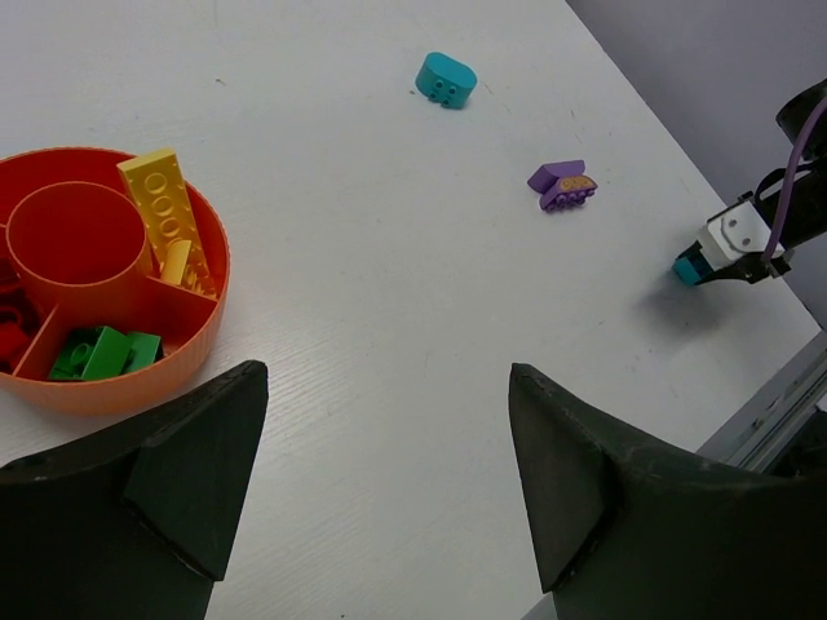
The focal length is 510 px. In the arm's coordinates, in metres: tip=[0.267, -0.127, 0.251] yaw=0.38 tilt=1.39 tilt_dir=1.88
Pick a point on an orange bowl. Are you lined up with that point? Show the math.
Orange bowl: pixel (136, 388)
Going straight down, the gripper lands at: (270, 494)
Offset right in the picture ≈ -0.090 m
Offset up in the picture ≈ 0.040 m
Picture right, in the arm's axes = (cos(yaw), sin(yaw)) = (cos(0.38), sin(0.38)) = (0.929, 0.371)
Picture up, in the arm's axes = (-sin(yaw), cos(yaw)) = (-0.371, 0.929)
Move = offset right * picture right + offset up * picture up = -0.090 * (0.929, 0.371) + 0.040 * (-0.371, 0.929) = (-0.098, 0.004) m
Target = tip + move = (0.267, -0.127) + (-0.098, 0.004) = (0.169, -0.123) m
Length of the move = sqrt((-0.098)^2 + 0.004^2) = 0.098 m
Lined up (within 0.02 m)? 0.098 >= 0.02, so no
